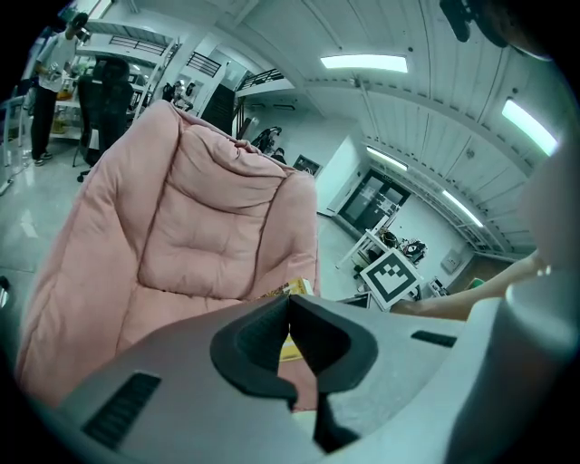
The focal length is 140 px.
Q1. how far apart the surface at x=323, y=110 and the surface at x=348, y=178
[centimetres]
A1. Somewhere around 222.2 centimetres.

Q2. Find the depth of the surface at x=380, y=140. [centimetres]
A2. 286.3 centimetres.

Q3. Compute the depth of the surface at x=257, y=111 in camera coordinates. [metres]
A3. Roughly 4.386 metres from the viewpoint.

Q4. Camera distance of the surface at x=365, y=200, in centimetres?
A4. 451.4 centimetres, roughly.

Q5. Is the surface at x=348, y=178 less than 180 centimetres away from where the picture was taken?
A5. nope

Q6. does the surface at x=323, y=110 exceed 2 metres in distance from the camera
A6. yep

